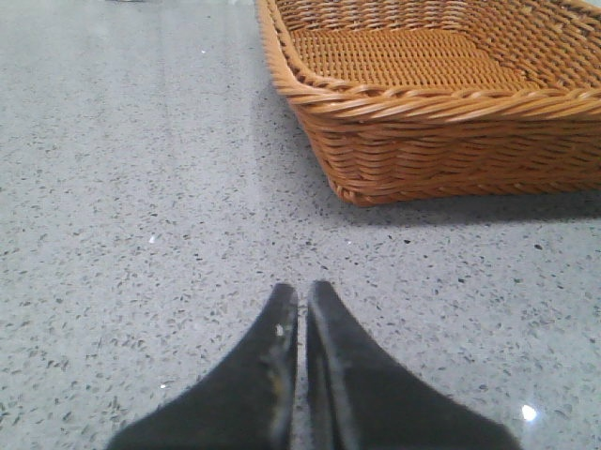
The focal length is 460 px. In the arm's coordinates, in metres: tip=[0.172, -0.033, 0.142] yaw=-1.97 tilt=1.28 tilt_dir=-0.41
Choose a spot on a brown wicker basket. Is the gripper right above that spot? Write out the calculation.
Brown wicker basket: at (441, 141)
Spot straight below the gripper: (289, 418)
Gap right in the image ≈ 0.057 m
Gap up in the image ≈ 0.094 m
Image right, in the arm's axes = (cos(yaw), sin(yaw)) = (cos(-1.97), sin(-1.97)) = (-0.389, -0.921)
Image up, in the arm's axes = (-sin(yaw), cos(yaw)) = (0.921, -0.389)
Move = gap right * image right + gap up * image up = 0.057 * (-0.389, -0.921) + 0.094 * (0.921, -0.389) = (0.064, -0.089) m
Goal = tip + move = (0.172, -0.033) + (0.064, -0.089) = (0.236, -0.122) m
Length of the move = sqrt(0.064^2 + (-0.089)^2) = 0.110 m
Lined up (within 0.02 m)? 0.110 >= 0.02, so no
